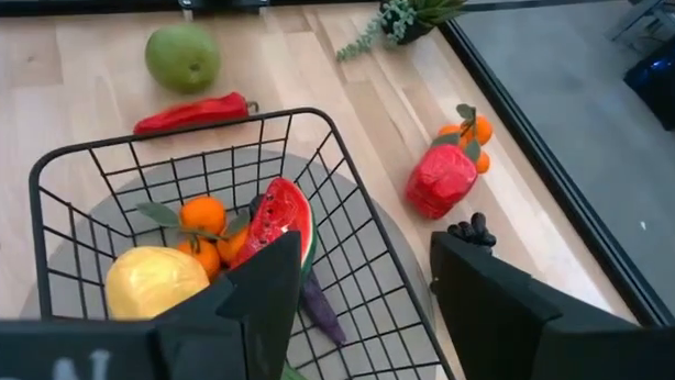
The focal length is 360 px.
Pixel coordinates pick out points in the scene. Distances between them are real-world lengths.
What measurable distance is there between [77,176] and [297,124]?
0.25 meters

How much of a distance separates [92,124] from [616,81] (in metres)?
3.06

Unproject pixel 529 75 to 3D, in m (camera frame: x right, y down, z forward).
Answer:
(1.175, -0.705, 2.168)

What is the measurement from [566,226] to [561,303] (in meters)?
0.54

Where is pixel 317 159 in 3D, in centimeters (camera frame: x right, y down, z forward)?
(-2.6, -3.8, 44.7)

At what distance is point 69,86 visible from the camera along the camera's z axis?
39.7 cm

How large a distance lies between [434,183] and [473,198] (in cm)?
11.4

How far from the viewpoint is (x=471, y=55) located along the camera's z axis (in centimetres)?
60.8

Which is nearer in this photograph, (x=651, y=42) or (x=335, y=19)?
(x=335, y=19)

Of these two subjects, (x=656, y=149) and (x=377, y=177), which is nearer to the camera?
(x=377, y=177)

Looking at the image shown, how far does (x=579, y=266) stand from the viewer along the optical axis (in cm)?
48.8

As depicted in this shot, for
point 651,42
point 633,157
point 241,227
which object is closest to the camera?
point 241,227

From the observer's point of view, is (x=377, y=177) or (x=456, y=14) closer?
(x=377, y=177)

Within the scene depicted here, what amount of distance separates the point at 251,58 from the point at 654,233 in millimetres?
2265

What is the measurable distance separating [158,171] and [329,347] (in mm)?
254

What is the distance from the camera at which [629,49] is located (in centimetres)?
269.0

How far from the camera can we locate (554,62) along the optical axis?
231.8cm

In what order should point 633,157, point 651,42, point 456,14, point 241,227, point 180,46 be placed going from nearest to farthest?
1. point 241,227
2. point 180,46
3. point 456,14
4. point 633,157
5. point 651,42

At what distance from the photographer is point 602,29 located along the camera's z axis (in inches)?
106.94

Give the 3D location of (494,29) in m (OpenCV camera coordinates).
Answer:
(1.018, -1.048, 2.295)

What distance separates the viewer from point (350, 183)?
44.3 centimetres

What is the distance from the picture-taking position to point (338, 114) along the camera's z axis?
0.49m

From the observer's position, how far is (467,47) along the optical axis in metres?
0.62
